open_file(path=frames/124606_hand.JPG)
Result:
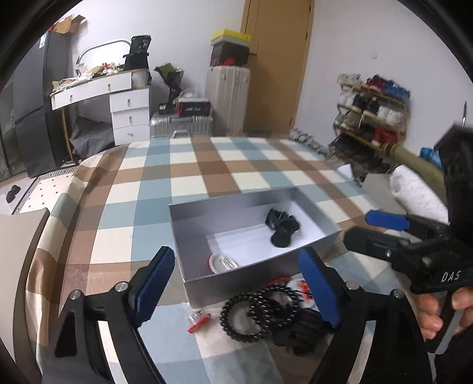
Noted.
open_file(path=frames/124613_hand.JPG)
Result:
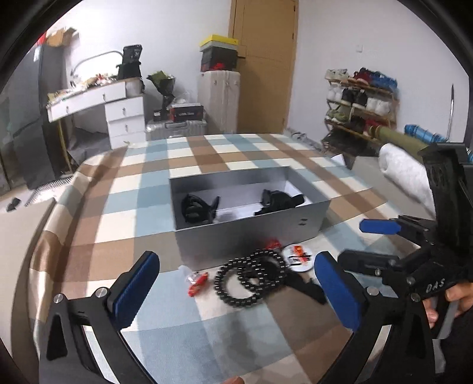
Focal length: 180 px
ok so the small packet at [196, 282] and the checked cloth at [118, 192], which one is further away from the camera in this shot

The checked cloth

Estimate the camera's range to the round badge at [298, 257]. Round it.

About 8 inches

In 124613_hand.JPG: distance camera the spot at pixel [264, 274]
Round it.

About 7 inches

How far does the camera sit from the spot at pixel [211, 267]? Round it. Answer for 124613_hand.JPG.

About 7 inches

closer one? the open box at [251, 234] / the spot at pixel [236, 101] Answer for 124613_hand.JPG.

The open box at [251, 234]

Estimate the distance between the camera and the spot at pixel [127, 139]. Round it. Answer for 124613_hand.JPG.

About 51 inches

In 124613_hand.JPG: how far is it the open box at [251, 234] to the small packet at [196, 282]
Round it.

About 3 inches

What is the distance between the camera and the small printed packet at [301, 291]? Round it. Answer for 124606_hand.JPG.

About 7 inches

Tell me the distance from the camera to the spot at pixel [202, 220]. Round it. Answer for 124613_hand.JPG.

About 9 inches

